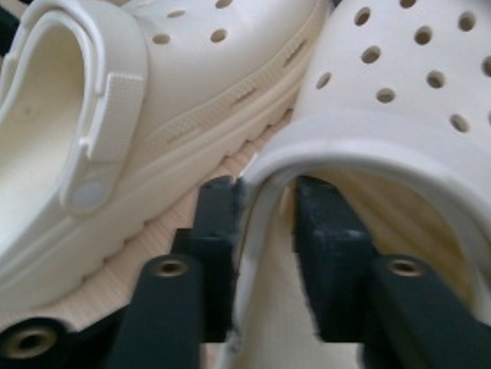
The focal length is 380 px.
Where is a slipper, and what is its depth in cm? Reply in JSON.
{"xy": [142, 85], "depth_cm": 15.6}
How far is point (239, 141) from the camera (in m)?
0.217
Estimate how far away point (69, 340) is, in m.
0.061
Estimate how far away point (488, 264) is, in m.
0.087
